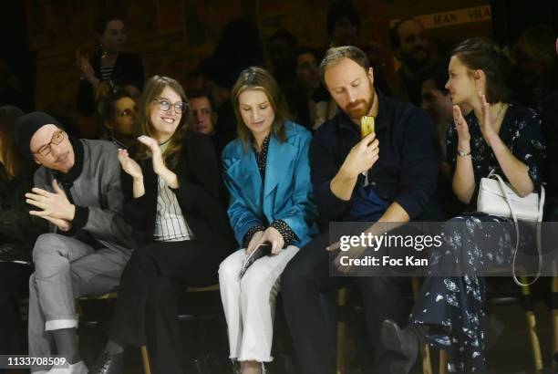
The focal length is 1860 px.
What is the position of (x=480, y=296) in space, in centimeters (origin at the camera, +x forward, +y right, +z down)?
(666, 72, 39)

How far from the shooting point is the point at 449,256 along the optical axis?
6645 millimetres

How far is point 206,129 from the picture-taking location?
845 centimetres

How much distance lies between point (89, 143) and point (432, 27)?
5.56 feet

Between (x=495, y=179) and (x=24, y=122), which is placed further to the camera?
(x=24, y=122)

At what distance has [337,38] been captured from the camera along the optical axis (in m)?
8.27

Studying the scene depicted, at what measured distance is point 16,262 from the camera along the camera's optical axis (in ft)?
28.5

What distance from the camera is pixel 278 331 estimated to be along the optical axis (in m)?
7.57

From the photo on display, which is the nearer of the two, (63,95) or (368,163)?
(368,163)

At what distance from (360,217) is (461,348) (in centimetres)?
93

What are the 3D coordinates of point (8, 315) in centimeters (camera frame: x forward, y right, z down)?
(854, -124, 59)

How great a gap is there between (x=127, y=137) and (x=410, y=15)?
1.47m

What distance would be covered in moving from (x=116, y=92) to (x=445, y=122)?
69.4 inches

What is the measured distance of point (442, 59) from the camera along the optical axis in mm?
7723

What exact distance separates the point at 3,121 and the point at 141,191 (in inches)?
50.2

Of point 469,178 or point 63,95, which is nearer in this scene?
point 469,178

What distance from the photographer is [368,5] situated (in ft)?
27.0

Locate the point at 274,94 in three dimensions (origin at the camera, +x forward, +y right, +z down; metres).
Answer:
(7.75, -0.02, -0.39)

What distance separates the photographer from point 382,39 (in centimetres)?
814

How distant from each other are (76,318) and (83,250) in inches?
17.2

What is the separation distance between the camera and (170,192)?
7973 millimetres
